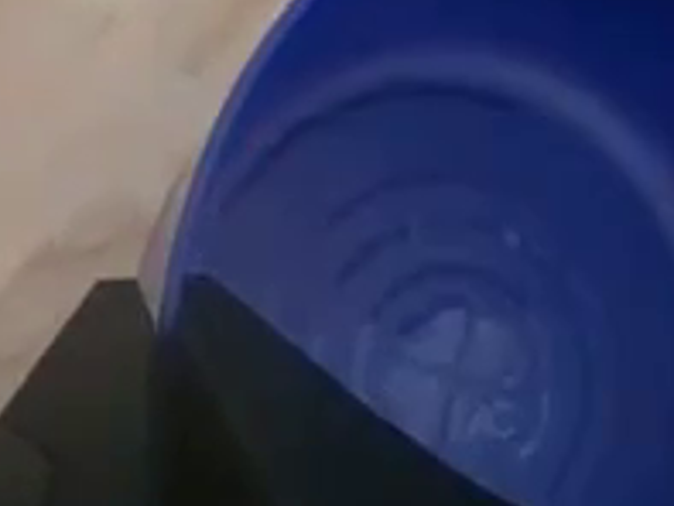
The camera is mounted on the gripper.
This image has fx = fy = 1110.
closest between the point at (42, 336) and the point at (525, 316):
point at (525, 316)
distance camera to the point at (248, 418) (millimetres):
78
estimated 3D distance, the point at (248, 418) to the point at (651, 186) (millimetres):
94
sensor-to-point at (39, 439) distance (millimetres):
70
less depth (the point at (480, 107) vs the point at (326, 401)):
point at (326, 401)
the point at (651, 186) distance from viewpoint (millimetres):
158
